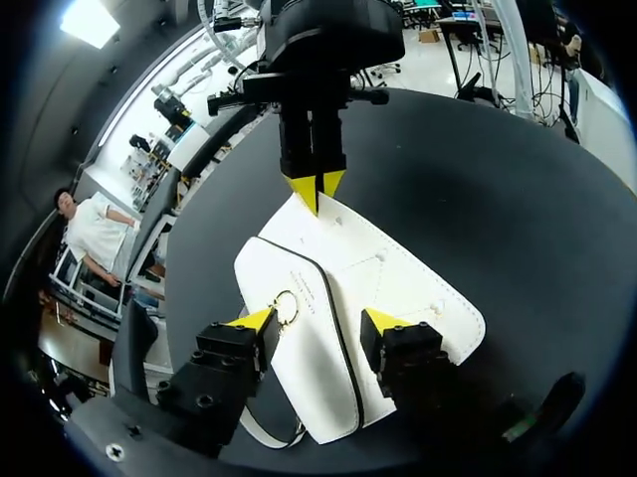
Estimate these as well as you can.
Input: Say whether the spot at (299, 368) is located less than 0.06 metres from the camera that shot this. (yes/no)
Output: no
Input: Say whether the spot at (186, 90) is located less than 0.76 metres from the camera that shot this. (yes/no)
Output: no
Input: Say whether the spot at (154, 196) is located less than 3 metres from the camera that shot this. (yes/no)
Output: yes
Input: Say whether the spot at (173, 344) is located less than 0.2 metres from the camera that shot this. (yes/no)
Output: no
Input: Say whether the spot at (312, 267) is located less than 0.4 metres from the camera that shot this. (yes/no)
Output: yes
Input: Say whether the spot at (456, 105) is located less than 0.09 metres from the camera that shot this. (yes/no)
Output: no
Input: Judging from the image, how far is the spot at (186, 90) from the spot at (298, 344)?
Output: ~2.686 metres
